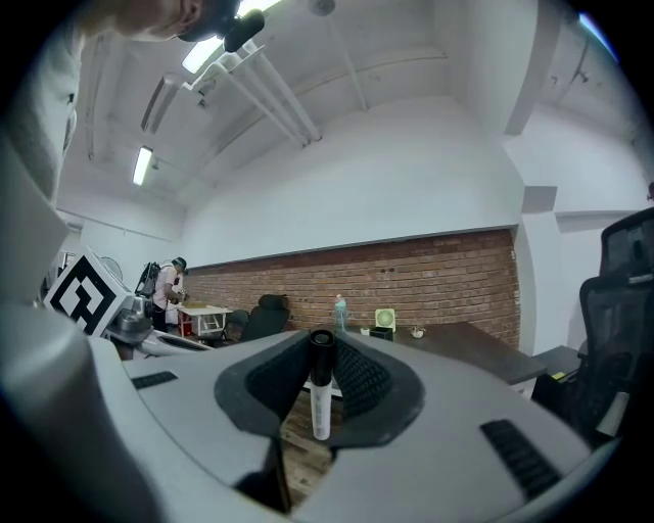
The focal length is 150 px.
Does the surface at [450, 269] sit beyond the 1.8 m mark from the camera? True or false? false
Which is closer: the surface at [219, 267], the pen holder near [380, 333]? the pen holder near [380, 333]
What distance separates the surface at [348, 267] from the camera? about 1.36 m
Find the distance between the surface at [462, 294] and the pen holder near [380, 333]. about 0.82 m
Say the depth of the surface at [462, 294]. about 0.92 m
